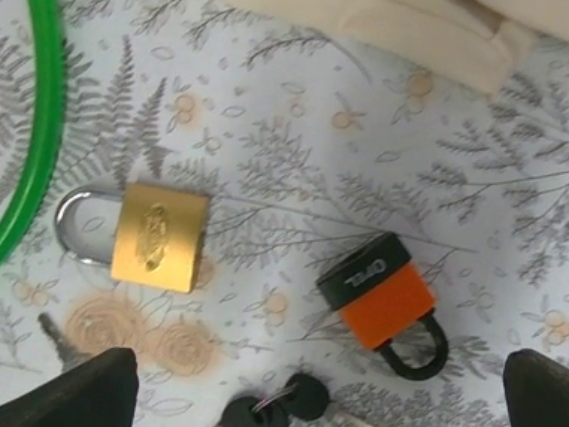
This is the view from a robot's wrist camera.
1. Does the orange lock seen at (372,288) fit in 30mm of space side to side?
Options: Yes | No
No
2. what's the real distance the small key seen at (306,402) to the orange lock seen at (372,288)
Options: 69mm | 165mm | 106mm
69mm
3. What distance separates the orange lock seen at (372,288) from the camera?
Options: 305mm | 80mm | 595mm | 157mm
305mm
